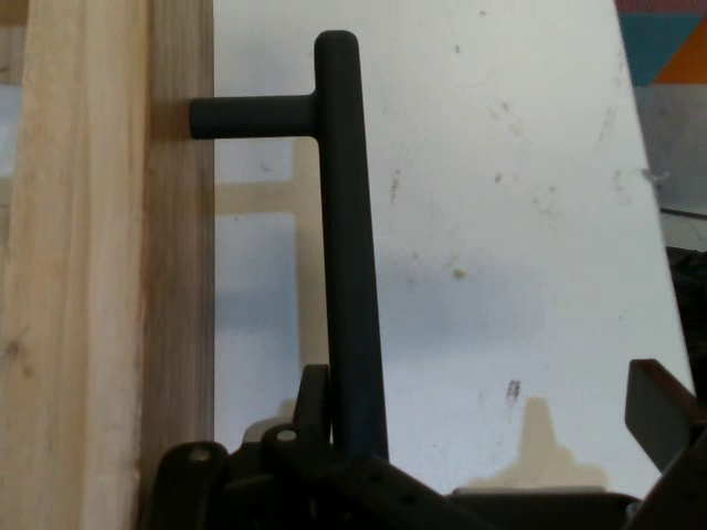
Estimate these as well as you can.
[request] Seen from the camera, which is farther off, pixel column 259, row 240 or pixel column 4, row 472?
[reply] pixel column 259, row 240
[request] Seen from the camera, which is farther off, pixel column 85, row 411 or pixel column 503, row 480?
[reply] pixel column 503, row 480
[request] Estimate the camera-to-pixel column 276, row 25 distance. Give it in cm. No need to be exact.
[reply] 31
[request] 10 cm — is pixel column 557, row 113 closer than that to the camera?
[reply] No
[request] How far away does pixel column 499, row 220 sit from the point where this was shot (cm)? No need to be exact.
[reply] 28
